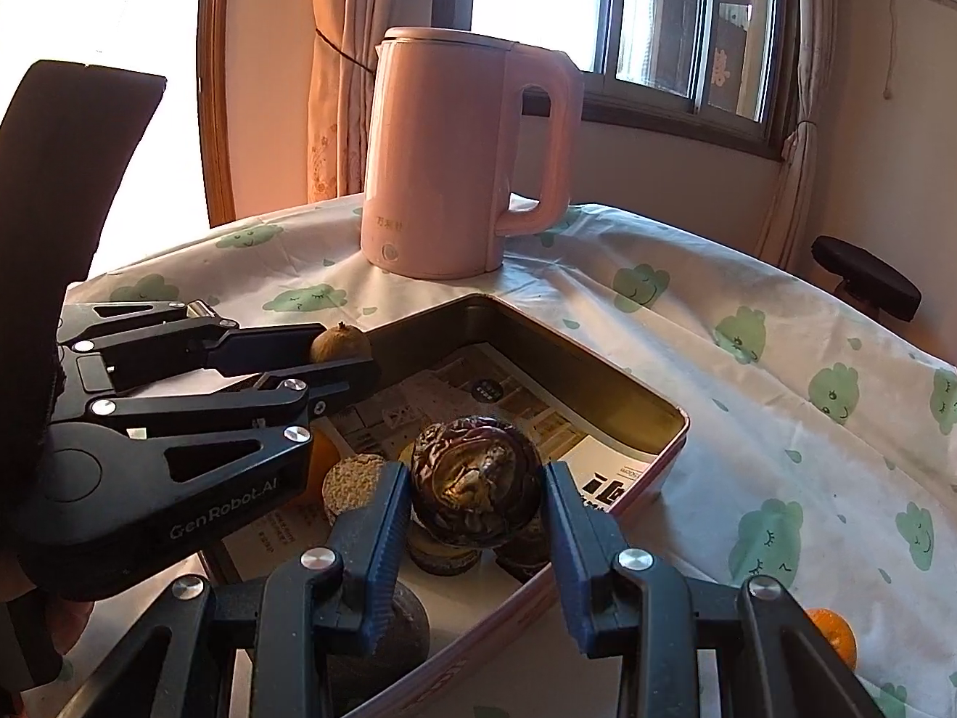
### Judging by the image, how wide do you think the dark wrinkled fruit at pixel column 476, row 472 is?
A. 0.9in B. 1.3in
B

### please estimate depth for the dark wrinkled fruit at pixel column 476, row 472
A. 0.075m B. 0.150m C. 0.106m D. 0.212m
C

